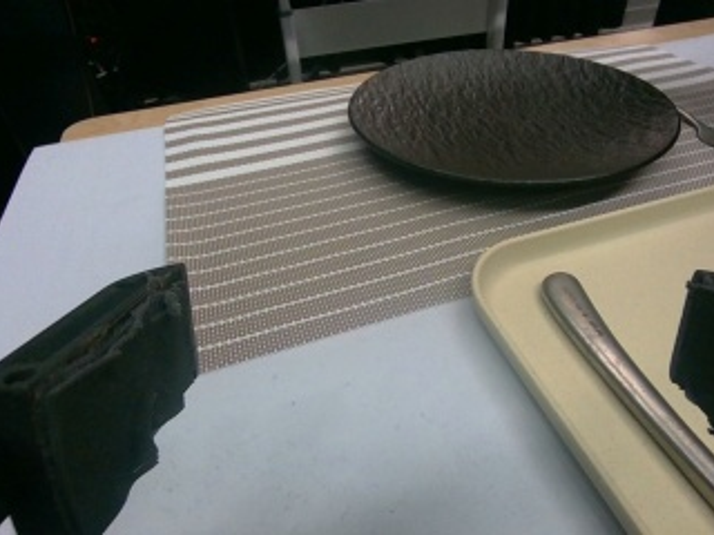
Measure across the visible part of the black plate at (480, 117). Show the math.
Physical size ≈ 20.2 cm
Edges: (348, 109), (678, 126)
Size in the image = √((678 - 348)² + (126 - 109)²) = 330 px
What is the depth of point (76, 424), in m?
0.06
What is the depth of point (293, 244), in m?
0.25
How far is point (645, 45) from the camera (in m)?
0.47
